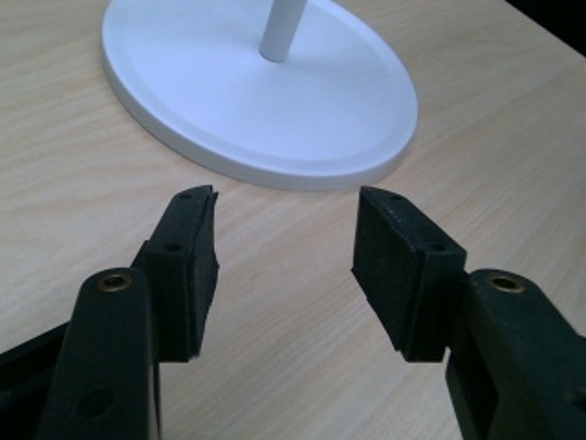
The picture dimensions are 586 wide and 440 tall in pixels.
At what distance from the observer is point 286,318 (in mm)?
172

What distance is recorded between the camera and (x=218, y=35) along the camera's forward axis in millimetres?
252

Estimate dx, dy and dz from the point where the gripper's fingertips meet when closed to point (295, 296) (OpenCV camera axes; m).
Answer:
(0.000, 0.032, 0.067)

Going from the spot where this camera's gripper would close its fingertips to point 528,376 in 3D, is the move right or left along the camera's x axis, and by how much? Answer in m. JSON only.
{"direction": "right", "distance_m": 0.031}

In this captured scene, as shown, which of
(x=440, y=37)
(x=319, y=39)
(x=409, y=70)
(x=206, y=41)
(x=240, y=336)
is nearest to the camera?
(x=240, y=336)

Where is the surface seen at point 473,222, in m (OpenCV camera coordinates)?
(0.108, 0.002, 0.249)

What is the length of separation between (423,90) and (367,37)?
0.198 ft

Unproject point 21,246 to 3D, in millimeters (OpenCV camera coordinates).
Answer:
(-109, 11, 150)

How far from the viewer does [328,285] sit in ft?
0.618

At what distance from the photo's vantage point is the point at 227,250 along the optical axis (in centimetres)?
18.1

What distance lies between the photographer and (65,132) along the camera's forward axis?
186 mm

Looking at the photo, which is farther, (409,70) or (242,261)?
(409,70)

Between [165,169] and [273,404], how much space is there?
4.67 inches

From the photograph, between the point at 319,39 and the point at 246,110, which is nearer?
the point at 246,110

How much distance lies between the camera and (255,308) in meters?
0.169

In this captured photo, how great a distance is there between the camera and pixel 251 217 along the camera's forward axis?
0.196 m

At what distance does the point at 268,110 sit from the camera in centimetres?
22.7

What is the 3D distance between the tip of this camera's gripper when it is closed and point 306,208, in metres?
0.099

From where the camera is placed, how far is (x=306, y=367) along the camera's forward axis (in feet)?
0.534

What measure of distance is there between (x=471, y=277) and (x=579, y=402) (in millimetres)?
27

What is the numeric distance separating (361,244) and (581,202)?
26.7 cm

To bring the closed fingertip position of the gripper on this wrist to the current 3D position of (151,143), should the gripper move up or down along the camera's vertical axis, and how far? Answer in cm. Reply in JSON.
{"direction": "up", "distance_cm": 4.1}

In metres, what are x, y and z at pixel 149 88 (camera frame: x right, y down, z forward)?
(-0.077, -0.070, 0.206)

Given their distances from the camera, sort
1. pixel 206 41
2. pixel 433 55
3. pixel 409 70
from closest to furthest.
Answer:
1. pixel 206 41
2. pixel 409 70
3. pixel 433 55

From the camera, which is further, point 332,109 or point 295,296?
point 332,109

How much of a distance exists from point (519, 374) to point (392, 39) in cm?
34.7

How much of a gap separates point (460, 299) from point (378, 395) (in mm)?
105
